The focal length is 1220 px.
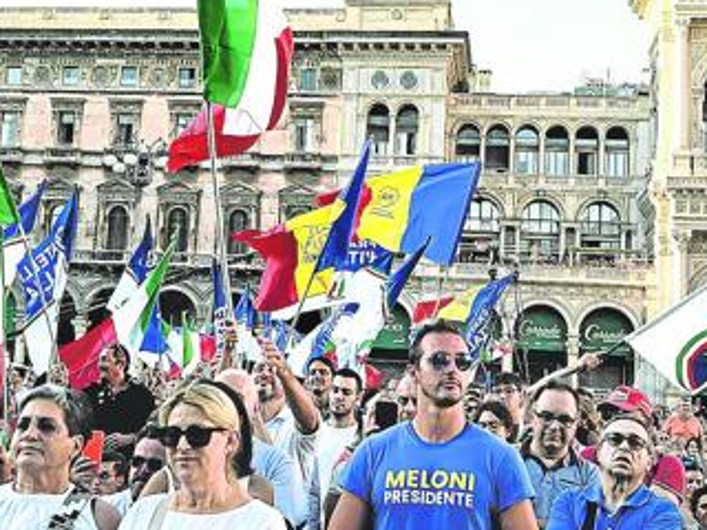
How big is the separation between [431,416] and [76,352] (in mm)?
10646

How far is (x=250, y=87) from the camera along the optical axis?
24.9 feet

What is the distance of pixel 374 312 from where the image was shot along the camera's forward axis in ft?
57.1

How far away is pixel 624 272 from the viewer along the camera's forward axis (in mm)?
45901

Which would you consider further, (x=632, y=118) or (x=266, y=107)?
(x=632, y=118)

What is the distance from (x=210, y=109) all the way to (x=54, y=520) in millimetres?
3544

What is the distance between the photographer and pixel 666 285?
44.0m

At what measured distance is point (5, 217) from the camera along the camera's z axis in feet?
31.4

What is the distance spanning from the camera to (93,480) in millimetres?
6535

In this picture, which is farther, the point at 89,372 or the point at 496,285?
the point at 496,285

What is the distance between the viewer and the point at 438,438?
14.9 feet

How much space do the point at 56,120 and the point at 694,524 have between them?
152 ft

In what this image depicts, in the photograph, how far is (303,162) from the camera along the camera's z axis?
163ft

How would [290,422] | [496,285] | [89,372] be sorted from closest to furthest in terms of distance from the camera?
[290,422] → [89,372] → [496,285]

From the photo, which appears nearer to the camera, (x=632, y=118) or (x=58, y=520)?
(x=58, y=520)

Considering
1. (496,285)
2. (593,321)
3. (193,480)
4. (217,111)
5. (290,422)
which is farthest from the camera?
(593,321)

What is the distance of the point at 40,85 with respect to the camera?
51.8m

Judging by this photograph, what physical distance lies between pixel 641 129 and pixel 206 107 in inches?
1783

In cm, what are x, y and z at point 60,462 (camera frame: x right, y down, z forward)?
(-105, 71, 443)

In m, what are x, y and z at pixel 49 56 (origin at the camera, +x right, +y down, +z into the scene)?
(-12.97, -8.91, 51.85)

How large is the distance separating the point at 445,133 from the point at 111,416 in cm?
4083

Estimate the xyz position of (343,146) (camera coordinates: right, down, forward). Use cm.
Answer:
(-40, -478, 4929)

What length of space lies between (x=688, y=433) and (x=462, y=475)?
12.9m
